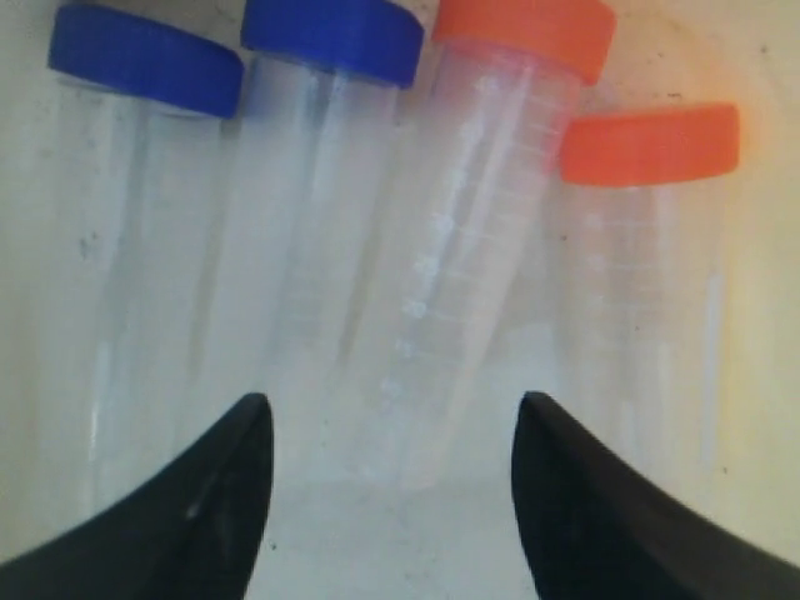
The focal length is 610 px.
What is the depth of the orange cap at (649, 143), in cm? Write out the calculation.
Actual size ≈ 1.4 cm
Edge pixels: (646, 111), (653, 183)
Size in pixels = √((653 - 646)² + (183 - 111)²) = 72 px
Depth = focal length · actual size / size in pixels = 610 · 1.4 / 72 = 11.9 cm
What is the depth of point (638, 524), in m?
0.075
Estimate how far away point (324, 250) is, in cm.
14.5
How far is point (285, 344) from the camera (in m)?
0.149
